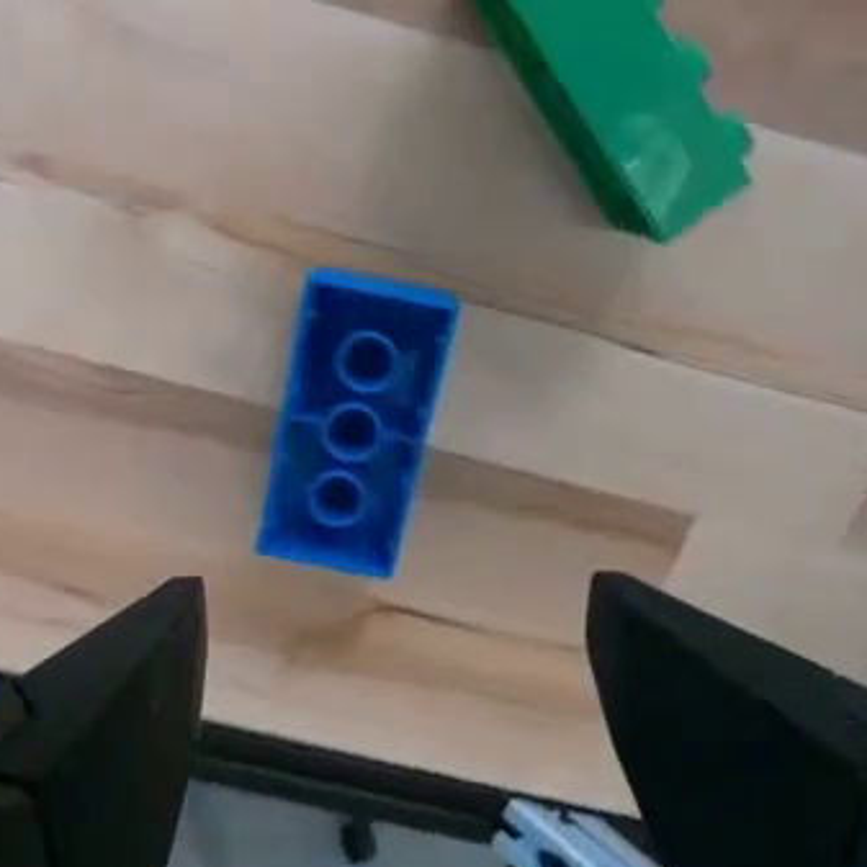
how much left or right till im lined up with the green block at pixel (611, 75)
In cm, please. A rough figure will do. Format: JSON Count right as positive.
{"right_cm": 4}
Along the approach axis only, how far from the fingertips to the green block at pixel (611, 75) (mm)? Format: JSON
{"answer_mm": 69}
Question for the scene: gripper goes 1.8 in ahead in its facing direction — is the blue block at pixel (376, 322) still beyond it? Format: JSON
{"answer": true}
